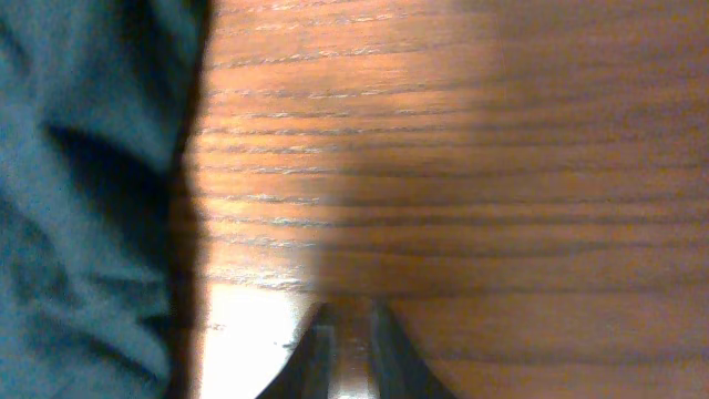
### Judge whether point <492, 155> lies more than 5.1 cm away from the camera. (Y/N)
Y

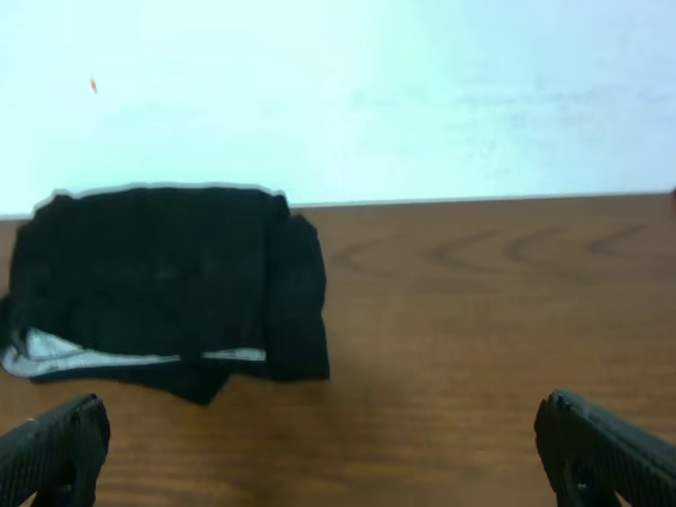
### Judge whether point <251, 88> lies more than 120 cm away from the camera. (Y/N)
N

